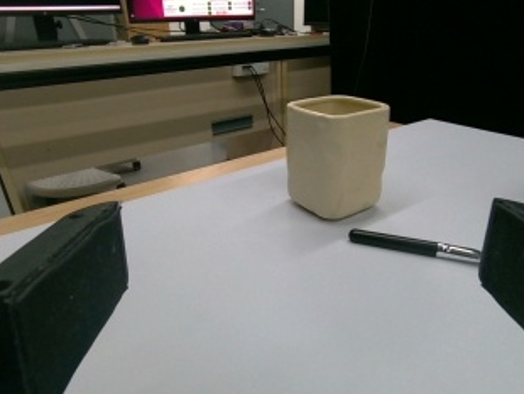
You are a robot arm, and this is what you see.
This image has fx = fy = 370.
true width of the cup near (337, 156)	3.8 inches
depth of the cup near (337, 156)	13.0 inches
the brush near (413, 244) distance to camera	12.2 inches
